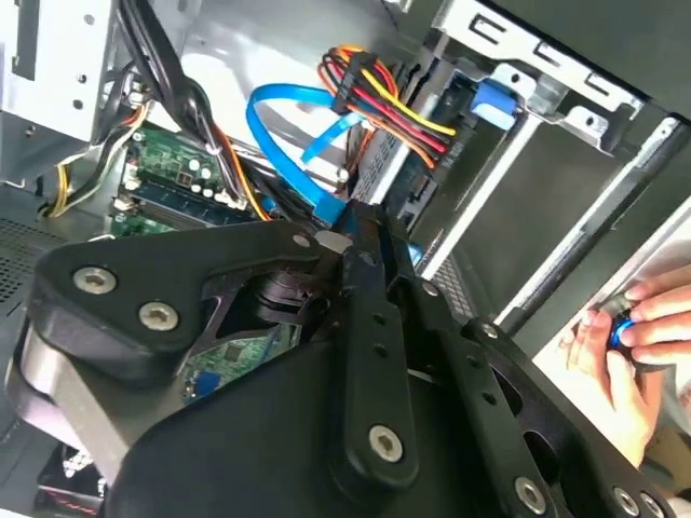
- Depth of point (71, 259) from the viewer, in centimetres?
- It's 7.0 centimetres away.
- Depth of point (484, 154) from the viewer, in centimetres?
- It's 17.6 centimetres away.
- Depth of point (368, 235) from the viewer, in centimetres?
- It's 13.4 centimetres away.
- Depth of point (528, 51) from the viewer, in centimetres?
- It's 14.1 centimetres away.
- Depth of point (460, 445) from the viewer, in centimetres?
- It's 7.7 centimetres away.
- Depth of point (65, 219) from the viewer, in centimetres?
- It's 33.0 centimetres away.
